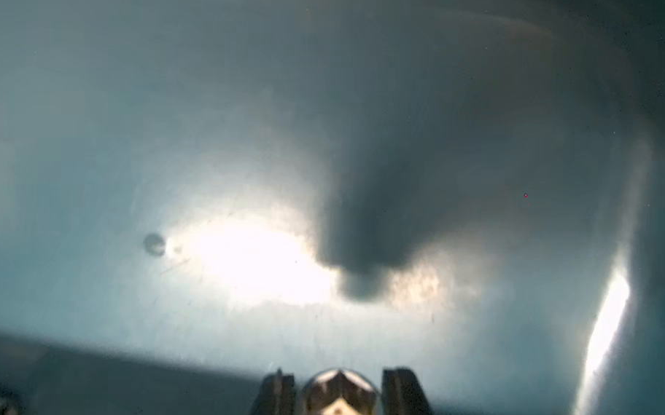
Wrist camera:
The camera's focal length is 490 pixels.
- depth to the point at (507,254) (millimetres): 109
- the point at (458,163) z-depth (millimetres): 101
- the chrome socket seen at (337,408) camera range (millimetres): 84
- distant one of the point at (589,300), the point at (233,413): point at (233,413)
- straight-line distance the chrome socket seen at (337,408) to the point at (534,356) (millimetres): 59
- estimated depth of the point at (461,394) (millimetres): 129
